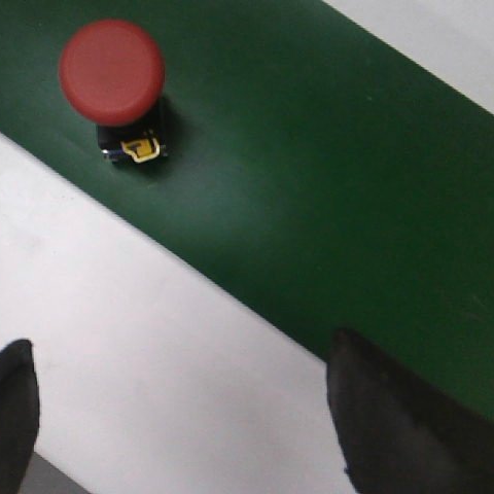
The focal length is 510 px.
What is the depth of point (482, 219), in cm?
25.1
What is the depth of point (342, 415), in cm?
10.8
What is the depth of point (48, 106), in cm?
26.1
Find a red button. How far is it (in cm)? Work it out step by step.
Location: (112, 64)
Edges: (75, 34), (148, 108)
Size in pixels = √((148 - 75)² + (108 - 34)²) = 104 px
Actual size ≈ 3.8 cm
Distance from the camera = focal length × actual size / size in pixels = 510 × 3.8 / 104 = 18.6 cm
